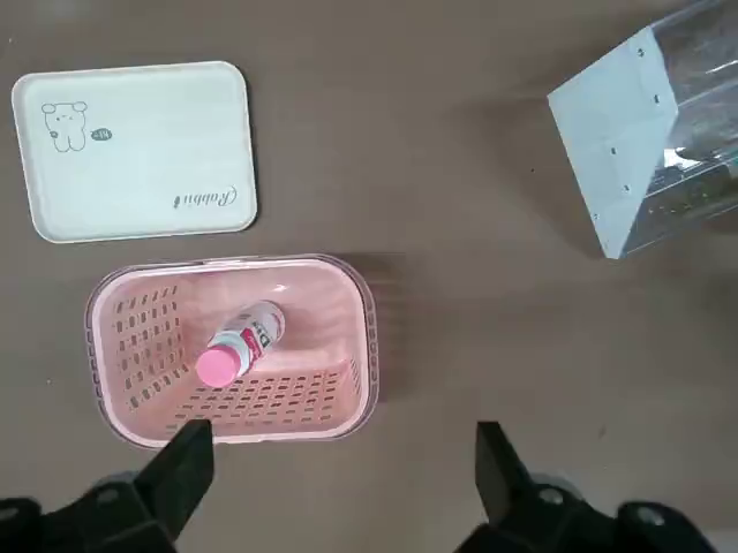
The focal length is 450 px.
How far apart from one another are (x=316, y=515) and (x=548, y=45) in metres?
0.74

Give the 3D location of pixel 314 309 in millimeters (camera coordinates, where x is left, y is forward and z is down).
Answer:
(80, 631, 37)

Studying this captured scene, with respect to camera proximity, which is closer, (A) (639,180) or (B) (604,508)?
(A) (639,180)

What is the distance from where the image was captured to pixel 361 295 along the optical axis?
452 millimetres

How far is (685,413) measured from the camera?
655 mm

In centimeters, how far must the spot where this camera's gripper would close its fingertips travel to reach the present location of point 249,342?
34.1

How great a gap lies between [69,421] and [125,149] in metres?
0.41

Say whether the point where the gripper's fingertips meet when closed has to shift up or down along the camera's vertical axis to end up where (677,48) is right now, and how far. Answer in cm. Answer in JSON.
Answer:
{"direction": "up", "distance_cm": 26.3}

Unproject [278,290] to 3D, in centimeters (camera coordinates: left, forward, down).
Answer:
(13.0, 62.8, 1.1)

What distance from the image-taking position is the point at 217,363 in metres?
0.43

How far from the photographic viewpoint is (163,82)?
58.5 centimetres

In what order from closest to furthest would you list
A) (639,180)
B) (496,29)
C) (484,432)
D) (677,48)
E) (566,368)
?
(484,432) < (677,48) < (639,180) < (496,29) < (566,368)

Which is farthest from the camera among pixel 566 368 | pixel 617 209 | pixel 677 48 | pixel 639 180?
pixel 566 368

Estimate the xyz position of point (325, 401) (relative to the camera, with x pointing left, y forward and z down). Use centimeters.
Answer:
(5.5, 54.1, 14.4)

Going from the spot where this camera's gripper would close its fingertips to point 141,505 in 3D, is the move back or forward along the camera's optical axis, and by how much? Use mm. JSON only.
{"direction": "back", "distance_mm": 59}

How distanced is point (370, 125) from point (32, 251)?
1.646 ft

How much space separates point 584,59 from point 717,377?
49.3cm

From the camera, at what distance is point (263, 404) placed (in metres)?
0.55

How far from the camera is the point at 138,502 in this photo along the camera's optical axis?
0.10m

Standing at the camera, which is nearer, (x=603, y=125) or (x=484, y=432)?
(x=484, y=432)

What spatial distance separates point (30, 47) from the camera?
583mm

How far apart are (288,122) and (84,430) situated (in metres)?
0.54

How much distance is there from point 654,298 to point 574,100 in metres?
0.30

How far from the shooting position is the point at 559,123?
0.59m

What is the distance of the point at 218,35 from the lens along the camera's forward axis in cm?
58.1

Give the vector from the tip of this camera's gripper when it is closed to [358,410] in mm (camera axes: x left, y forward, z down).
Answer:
(5, 314, 84)
